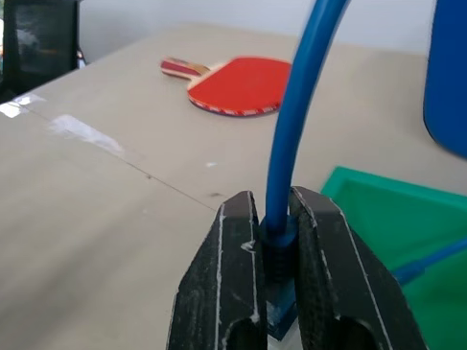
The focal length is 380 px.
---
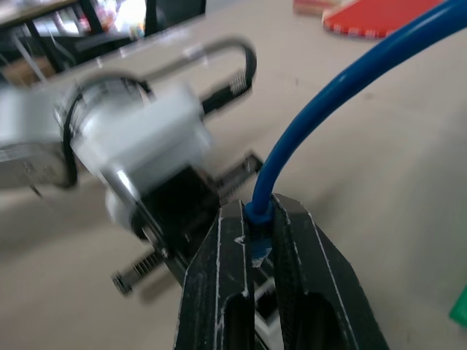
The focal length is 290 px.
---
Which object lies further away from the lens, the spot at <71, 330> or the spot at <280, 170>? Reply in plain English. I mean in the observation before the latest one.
Comparing the spot at <280, 170> and the spot at <71, 330>, the more distant object is the spot at <71, 330>.
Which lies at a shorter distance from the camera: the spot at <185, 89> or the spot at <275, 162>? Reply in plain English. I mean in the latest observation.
Of the spot at <185, 89> and the spot at <275, 162>, nearest the camera position is the spot at <275, 162>.
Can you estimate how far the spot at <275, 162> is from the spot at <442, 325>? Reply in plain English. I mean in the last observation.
The direct distance between the spot at <442, 325> and the spot at <275, 162> works out to 12.5 centimeters.
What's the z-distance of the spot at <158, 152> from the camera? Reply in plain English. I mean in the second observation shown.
The range from the camera to the spot at <158, 152> is 13.1 centimeters.
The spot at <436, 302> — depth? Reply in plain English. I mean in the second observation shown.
Relative to the camera, the spot at <436, 302> sits at a depth of 13.6 centimeters.
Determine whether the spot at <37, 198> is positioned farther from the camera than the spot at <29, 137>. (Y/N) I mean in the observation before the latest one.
N
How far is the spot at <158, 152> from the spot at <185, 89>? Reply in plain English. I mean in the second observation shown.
distance from the spot at <158, 152> to the spot at <185, 89> is roughly 3.3 centimeters
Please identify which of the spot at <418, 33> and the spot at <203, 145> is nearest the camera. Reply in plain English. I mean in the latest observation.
The spot at <418, 33> and the spot at <203, 145> differ in depth, and the closer of them is the spot at <418, 33>.
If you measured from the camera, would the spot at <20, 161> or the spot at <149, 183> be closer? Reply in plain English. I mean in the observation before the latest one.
Of the spot at <149, 183> and the spot at <20, 161>, the one nearer the lens is the spot at <149, 183>.
